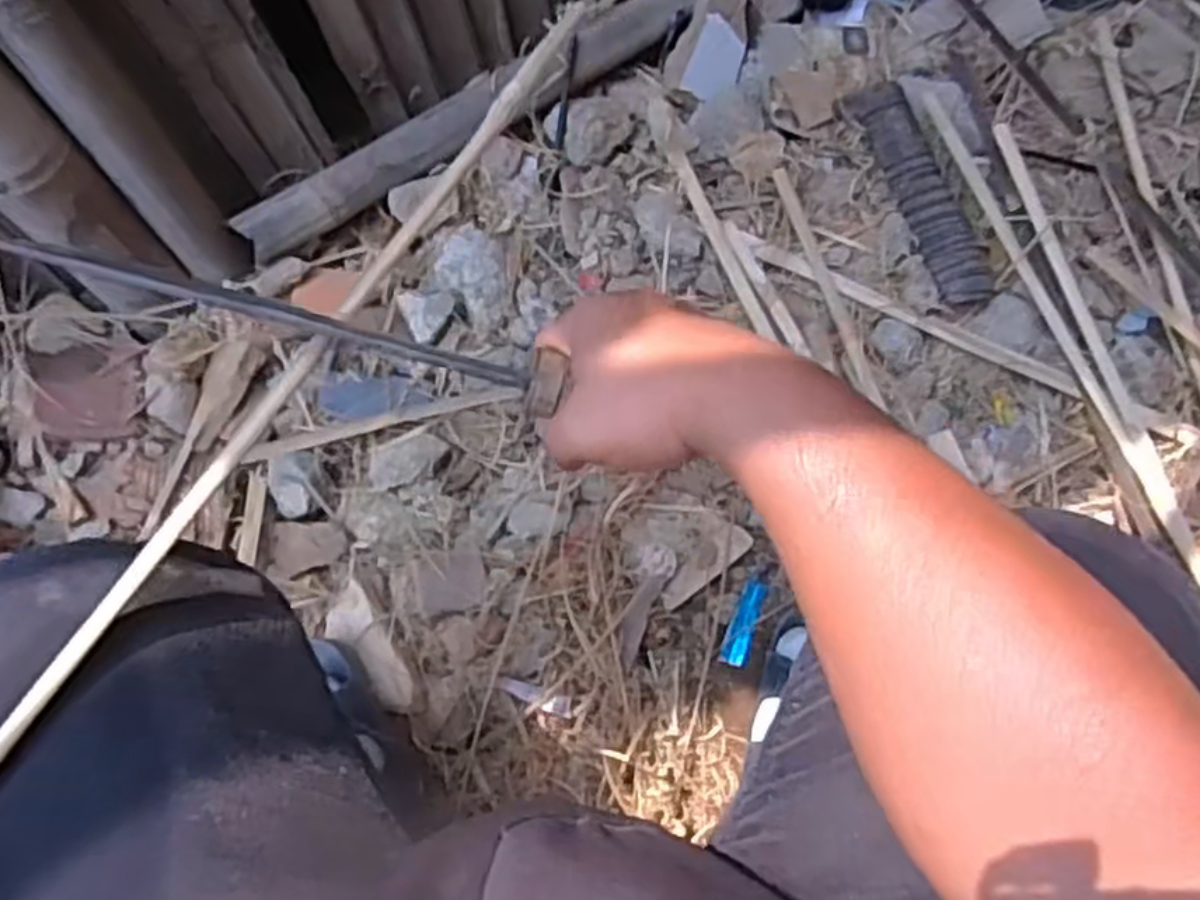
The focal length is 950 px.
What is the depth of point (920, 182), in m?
0.810
